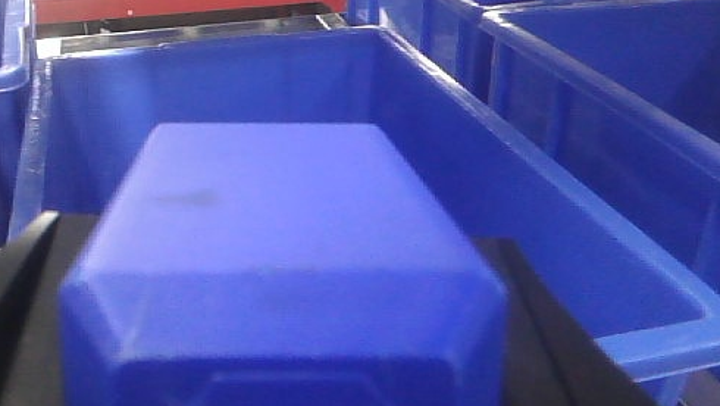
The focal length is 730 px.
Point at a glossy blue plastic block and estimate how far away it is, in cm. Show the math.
Pixel: (274, 296)
Opposite edges: (62, 314), (504, 314)
Size in pixels = 504 - 62 = 442 px
Real size: about 4.3 cm
Depth = focal length * real size / size in pixels = 730 * 4.3 / 442 = 7.1 cm
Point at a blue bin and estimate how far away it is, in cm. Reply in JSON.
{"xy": [653, 315], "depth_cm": 35.8}
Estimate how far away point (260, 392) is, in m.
0.066
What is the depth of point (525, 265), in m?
0.105
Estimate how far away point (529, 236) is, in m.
0.485
